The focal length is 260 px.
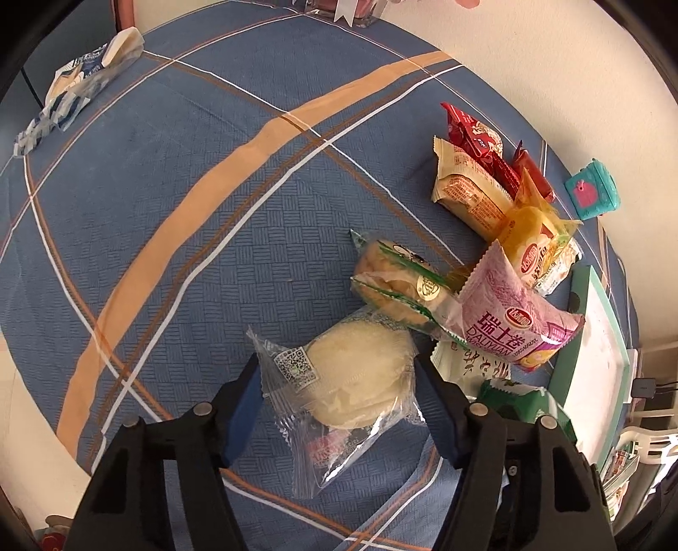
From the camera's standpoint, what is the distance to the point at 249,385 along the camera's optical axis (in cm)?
8.8

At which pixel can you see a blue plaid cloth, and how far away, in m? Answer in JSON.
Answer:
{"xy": [190, 211], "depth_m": 0.141}

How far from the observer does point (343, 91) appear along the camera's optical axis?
0.19m

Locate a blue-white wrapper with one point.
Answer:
(85, 80)

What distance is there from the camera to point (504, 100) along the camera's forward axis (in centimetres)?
28.6

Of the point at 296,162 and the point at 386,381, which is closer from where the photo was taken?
the point at 386,381

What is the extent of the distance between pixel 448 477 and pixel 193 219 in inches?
10.00

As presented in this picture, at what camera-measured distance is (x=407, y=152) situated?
0.626 feet

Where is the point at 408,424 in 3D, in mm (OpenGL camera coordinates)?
(45, -85, -147)

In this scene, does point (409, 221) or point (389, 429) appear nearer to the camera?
point (389, 429)

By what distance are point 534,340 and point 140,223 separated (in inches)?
9.99

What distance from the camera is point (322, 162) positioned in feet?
0.56

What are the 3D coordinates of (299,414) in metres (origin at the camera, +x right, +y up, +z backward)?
(-0.019, -0.060, -0.116)

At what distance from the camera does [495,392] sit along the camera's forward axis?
0.427 feet

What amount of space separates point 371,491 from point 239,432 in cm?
11.7

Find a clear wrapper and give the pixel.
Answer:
[356,373]

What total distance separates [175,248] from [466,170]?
198 mm

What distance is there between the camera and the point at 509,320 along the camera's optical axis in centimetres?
11.6

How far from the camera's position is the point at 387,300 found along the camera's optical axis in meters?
0.12

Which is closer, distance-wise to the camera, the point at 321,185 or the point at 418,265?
the point at 418,265
